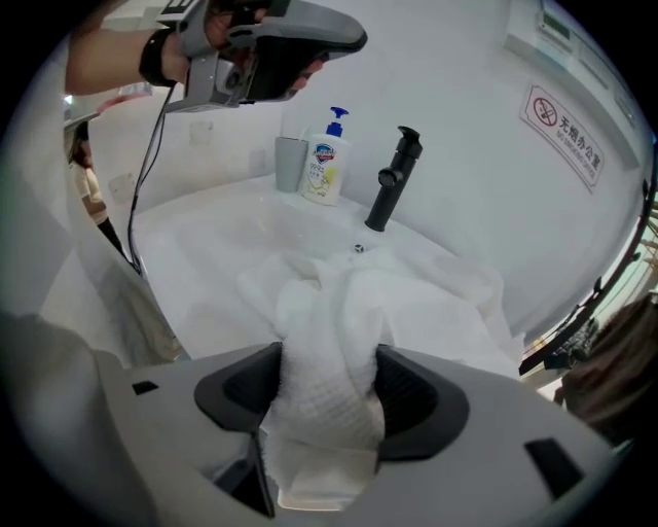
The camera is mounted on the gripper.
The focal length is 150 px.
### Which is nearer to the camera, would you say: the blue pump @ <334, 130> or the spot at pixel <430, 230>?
blue pump @ <334, 130>

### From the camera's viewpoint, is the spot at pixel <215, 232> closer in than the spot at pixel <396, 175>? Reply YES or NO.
NO

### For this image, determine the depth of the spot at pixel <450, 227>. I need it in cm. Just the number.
30.5

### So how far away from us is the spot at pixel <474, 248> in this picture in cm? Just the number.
28.9

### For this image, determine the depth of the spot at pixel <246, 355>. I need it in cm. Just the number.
6.9

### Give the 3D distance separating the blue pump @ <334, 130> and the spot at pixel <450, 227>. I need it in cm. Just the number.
33.1

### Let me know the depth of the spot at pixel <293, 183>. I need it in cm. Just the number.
33.4

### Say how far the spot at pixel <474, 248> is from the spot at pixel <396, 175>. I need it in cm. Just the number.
28.7

